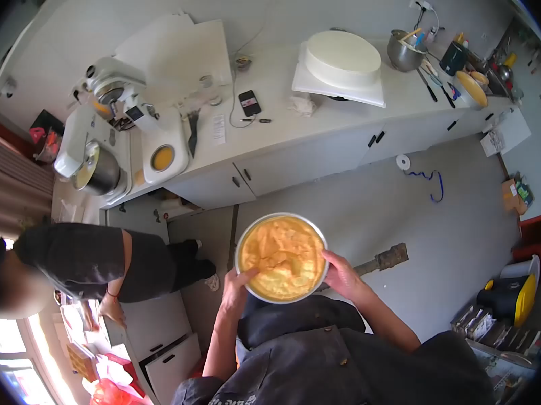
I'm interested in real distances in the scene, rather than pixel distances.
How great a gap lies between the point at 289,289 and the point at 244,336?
7.68 inches

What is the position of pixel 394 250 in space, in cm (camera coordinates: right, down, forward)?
(95.0, 37.2, 136.7)

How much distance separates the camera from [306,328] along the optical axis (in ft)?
1.395

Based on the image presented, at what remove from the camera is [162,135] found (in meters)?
0.831

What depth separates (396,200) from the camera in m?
1.486

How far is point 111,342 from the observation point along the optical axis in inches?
17.28

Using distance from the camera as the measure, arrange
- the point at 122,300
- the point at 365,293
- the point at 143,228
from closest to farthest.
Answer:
the point at 365,293
the point at 122,300
the point at 143,228

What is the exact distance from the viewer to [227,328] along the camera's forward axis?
1.322 feet

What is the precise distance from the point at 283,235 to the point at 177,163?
23.14 inches

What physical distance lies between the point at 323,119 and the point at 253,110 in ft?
1.013

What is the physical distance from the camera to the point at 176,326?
1.215m

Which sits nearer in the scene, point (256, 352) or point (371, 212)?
point (256, 352)

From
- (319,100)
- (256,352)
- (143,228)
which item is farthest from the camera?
(143,228)

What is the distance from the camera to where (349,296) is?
1.414ft

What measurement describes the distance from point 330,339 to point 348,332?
3.6 centimetres

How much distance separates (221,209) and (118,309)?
3.875 feet

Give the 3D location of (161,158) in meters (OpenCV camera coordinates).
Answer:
(-0.469, -0.186, 0.793)

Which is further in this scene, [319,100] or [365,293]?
[319,100]

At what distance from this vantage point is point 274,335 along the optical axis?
435mm

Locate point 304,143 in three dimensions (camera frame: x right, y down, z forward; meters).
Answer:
(0.159, -0.278, 0.947)

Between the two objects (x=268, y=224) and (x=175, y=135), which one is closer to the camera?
(x=268, y=224)

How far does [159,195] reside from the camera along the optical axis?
4.609 feet

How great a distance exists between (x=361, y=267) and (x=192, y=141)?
1468 millimetres
